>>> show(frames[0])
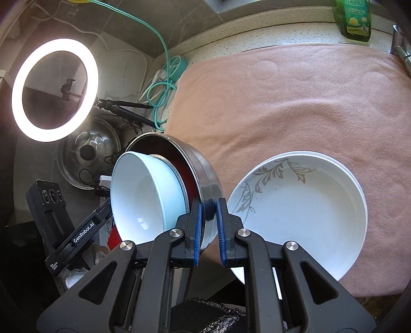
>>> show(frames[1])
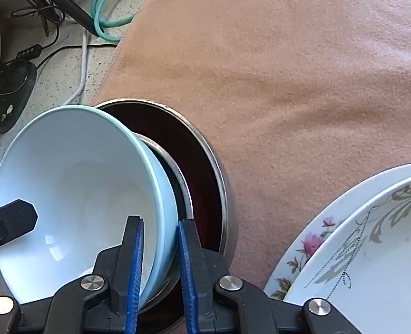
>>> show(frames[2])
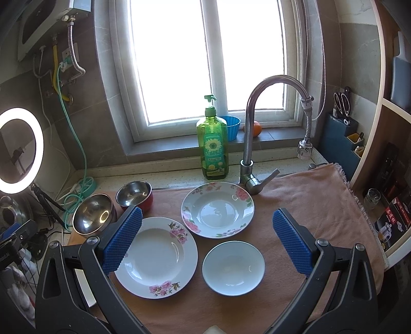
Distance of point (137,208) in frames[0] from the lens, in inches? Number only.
6.8
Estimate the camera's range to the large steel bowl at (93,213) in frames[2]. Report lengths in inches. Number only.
13.9
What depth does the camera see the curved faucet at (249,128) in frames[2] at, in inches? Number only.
14.7
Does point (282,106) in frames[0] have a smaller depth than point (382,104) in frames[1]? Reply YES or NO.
NO
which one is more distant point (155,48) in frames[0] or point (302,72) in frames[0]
point (155,48) in frames[0]
